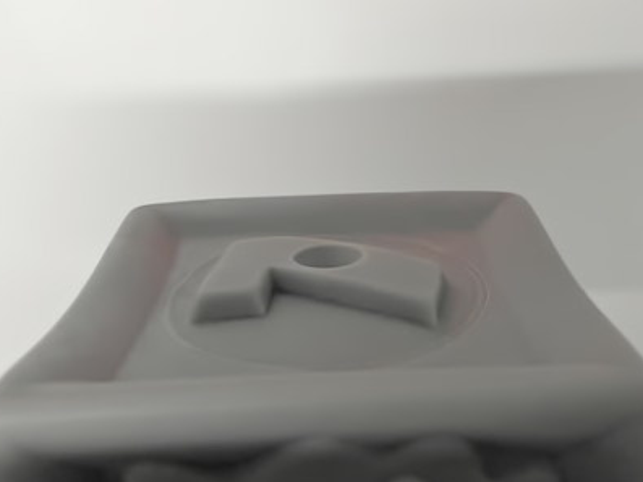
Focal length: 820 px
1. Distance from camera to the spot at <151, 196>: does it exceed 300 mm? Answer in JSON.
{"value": false}
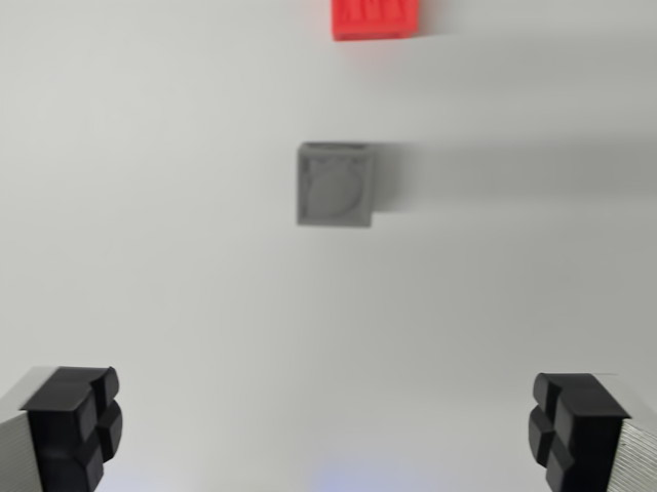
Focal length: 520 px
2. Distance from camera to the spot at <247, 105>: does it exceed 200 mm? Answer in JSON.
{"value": true}
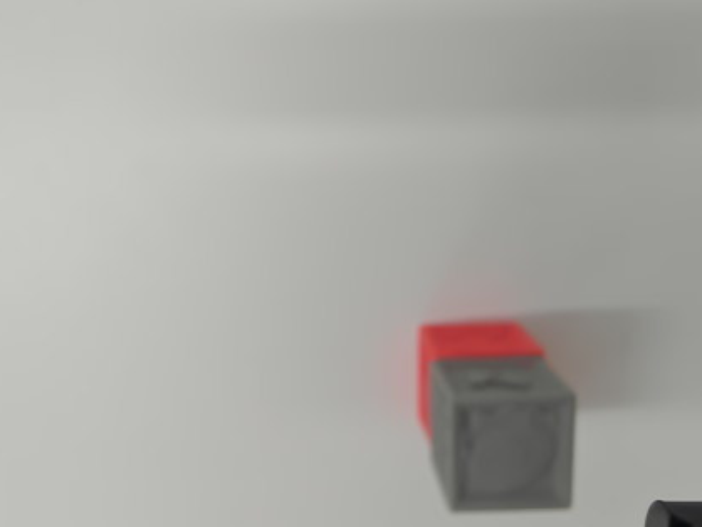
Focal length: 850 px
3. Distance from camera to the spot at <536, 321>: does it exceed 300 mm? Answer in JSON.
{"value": true}
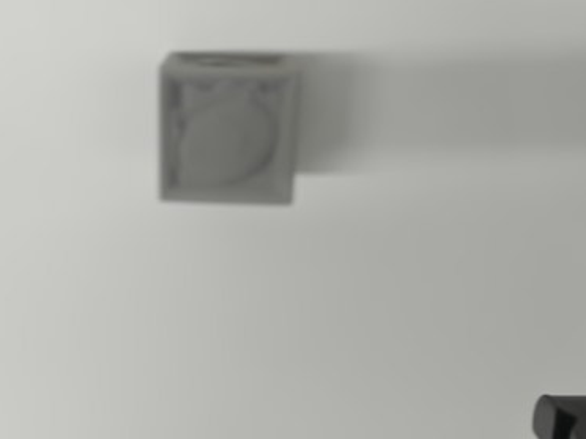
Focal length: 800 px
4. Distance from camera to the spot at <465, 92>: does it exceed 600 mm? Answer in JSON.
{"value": false}
